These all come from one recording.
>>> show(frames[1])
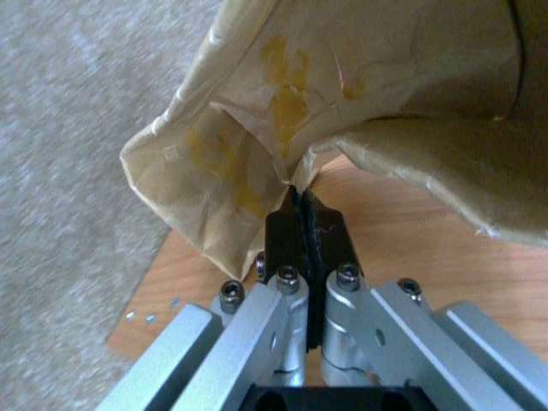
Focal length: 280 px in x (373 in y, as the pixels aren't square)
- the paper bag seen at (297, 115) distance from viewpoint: 5.7 inches.
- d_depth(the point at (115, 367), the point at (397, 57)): 4.0 inches.
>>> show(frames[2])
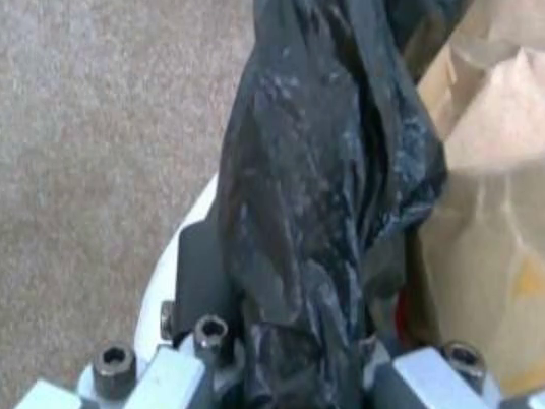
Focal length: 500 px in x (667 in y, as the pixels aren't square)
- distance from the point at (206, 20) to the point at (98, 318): 11.7 inches.
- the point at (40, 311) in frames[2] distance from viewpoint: 15.3 inches.
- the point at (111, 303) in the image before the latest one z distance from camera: 8.8 inches.
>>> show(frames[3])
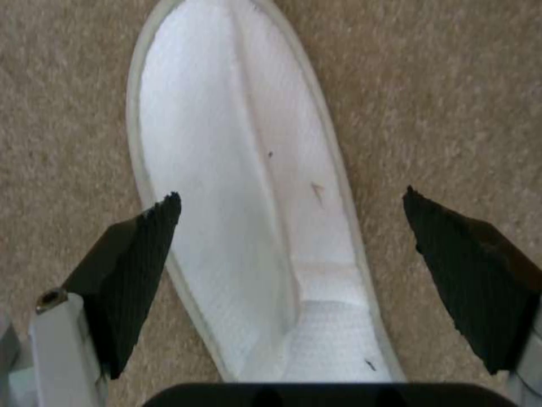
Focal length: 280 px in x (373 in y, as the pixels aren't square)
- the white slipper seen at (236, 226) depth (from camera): 6.3 inches.
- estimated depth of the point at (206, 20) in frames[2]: 22.8 inches.
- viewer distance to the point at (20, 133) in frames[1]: 7.4 inches.
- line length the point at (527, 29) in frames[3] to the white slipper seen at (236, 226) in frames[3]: 8.2 inches.
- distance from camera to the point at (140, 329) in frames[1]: 8.4 inches.
